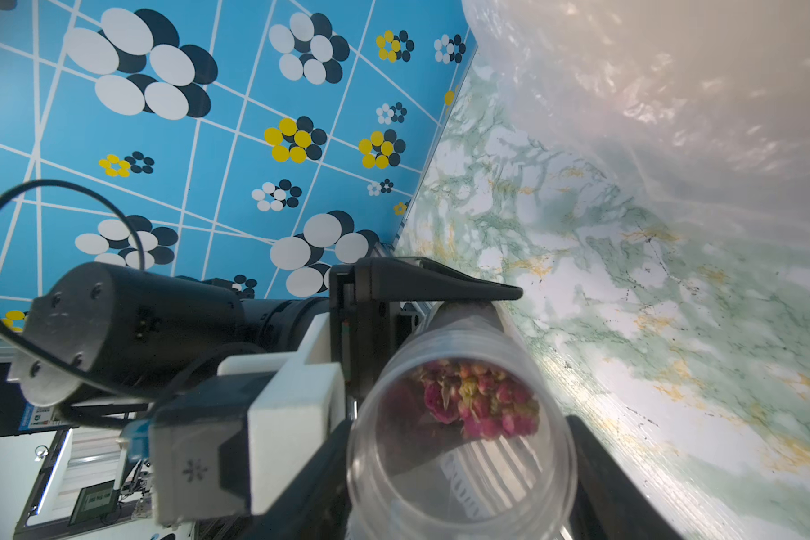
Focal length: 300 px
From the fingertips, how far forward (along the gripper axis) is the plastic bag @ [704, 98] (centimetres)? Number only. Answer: 4.0
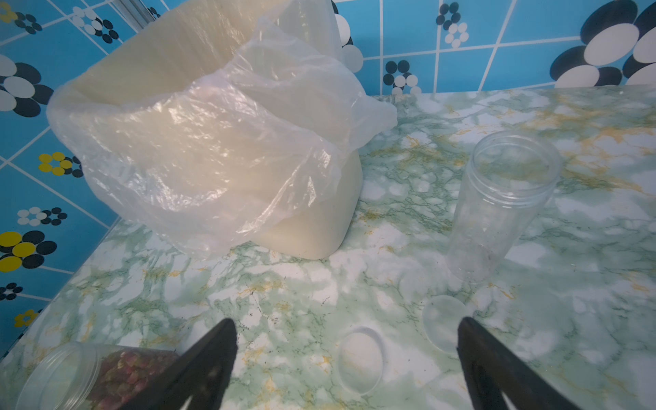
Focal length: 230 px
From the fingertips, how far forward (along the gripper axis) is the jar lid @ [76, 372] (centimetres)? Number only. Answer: 6.2
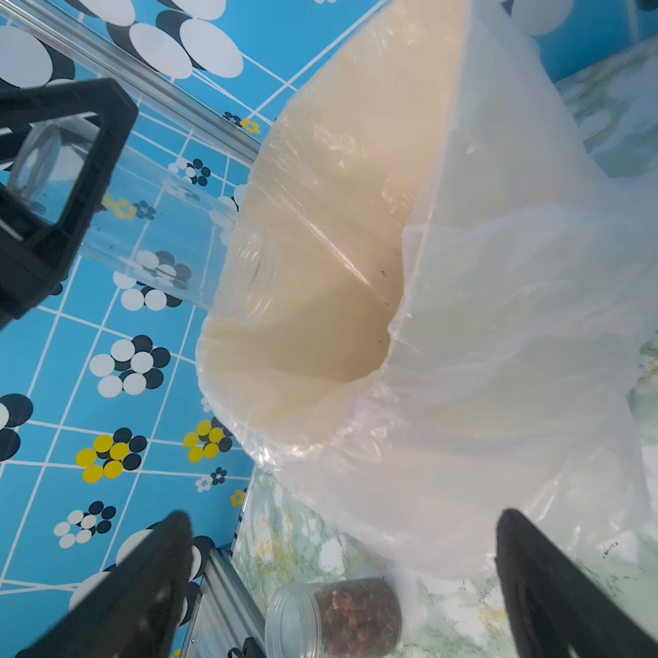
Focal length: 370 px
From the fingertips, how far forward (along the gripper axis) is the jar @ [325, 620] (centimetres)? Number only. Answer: 11.9
